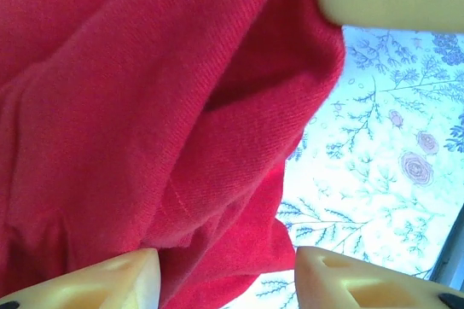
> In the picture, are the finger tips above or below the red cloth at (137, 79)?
below
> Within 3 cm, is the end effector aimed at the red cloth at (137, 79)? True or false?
false
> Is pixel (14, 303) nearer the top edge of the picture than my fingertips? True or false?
false
